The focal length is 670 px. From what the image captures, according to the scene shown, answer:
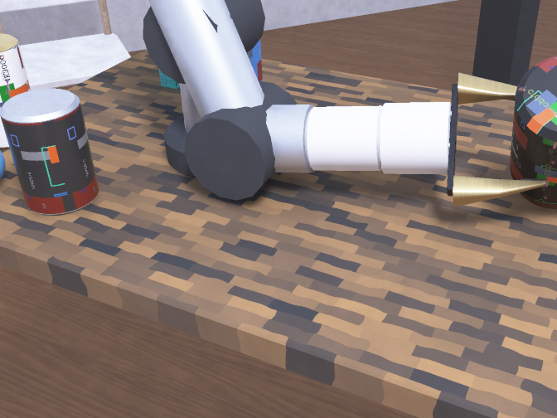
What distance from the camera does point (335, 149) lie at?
0.641 m

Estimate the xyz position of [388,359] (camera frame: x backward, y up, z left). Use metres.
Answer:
(-0.506, -0.114, -0.083)

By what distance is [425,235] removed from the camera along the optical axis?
638 mm

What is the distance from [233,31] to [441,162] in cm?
23.8

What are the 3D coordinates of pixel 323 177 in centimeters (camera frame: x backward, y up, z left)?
(-73.7, 3.5, -4.9)

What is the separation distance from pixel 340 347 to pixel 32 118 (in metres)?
0.353

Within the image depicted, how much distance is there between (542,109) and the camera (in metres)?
0.544

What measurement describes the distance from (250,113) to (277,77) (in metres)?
0.340

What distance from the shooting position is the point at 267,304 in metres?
0.564

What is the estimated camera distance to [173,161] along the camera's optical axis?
750mm

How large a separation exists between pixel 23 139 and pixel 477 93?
0.432m

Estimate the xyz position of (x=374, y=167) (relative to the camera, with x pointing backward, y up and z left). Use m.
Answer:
(-0.647, 0.040, -0.092)

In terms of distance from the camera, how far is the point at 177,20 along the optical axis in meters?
0.641

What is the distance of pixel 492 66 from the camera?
2.033 meters

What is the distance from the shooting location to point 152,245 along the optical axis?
0.641 m

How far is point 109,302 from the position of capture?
0.613m

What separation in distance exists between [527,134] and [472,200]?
8.0 centimetres
